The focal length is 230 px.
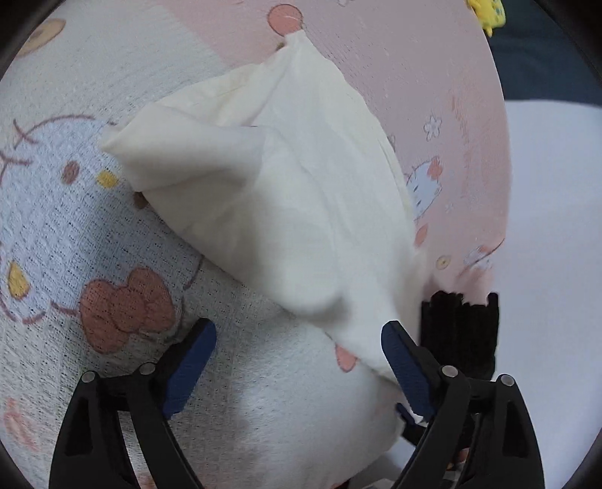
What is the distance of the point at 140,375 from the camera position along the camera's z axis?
57 mm

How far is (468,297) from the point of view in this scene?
74.1 centimetres

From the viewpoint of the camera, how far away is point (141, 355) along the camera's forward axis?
3.52 inches

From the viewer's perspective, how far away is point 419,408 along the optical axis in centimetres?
6.3

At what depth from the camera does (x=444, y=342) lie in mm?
500

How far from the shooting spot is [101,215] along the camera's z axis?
8.4cm

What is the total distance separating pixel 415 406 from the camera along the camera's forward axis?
0.219 ft

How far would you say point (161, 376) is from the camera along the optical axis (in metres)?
0.060

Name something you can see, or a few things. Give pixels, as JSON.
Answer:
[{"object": "patterned blanket", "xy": [57, 226]}]
